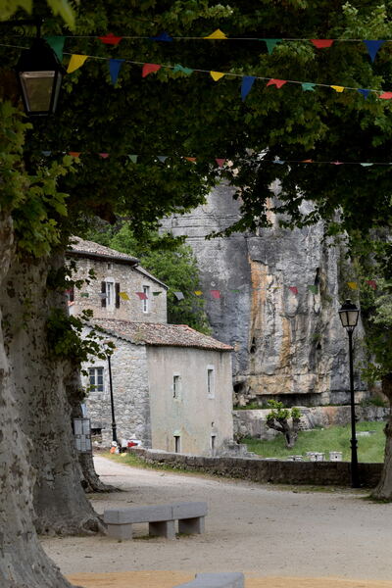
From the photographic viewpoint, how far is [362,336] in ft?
199

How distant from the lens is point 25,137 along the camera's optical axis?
1234cm

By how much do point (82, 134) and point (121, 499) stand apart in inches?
333

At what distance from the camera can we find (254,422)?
56.5 m

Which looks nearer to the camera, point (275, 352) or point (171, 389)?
point (171, 389)

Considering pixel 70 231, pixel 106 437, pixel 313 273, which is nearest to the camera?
pixel 70 231

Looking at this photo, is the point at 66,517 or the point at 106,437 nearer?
the point at 66,517

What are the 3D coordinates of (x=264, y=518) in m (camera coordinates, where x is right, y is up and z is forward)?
(1.02, -3.38, 14.12)

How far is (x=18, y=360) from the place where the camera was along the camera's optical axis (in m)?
12.0

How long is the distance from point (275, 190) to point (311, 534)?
44888 millimetres

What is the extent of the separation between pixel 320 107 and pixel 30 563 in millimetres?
7495

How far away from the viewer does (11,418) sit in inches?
260

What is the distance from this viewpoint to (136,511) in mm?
11125

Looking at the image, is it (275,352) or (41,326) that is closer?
(41,326)

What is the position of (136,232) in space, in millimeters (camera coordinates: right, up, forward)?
(-1220, 1260, 19344)

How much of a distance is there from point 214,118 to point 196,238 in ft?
152

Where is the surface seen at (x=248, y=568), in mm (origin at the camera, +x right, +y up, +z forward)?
(477, -2499, 8547)

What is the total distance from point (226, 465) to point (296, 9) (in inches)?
655

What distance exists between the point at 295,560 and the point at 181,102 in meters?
6.06

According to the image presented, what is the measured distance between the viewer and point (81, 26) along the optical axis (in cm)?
976

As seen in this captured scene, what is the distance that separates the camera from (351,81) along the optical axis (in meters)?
11.6

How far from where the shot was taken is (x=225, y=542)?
11.0m

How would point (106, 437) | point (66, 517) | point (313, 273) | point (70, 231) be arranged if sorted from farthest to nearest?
1. point (313, 273)
2. point (106, 437)
3. point (70, 231)
4. point (66, 517)
